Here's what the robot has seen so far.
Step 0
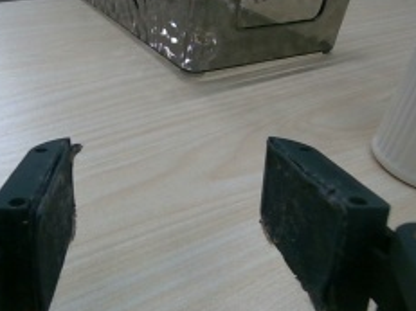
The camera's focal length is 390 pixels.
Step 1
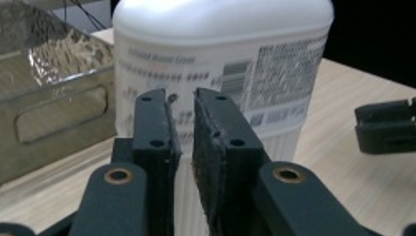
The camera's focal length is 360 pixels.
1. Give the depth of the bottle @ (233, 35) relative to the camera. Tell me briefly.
13.6 cm.
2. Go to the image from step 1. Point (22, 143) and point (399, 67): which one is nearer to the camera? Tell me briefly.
Closer: point (22, 143)
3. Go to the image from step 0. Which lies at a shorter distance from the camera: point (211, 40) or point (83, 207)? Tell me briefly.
Going with point (83, 207).
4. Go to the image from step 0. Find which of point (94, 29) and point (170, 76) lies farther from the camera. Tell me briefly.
That's point (94, 29).
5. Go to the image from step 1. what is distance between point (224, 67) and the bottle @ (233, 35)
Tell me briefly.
I get 1.3 cm.
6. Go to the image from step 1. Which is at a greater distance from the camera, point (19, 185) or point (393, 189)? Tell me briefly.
Point (393, 189) is the more distant one.
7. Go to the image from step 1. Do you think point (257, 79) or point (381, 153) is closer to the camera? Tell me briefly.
Point (257, 79), it seems.
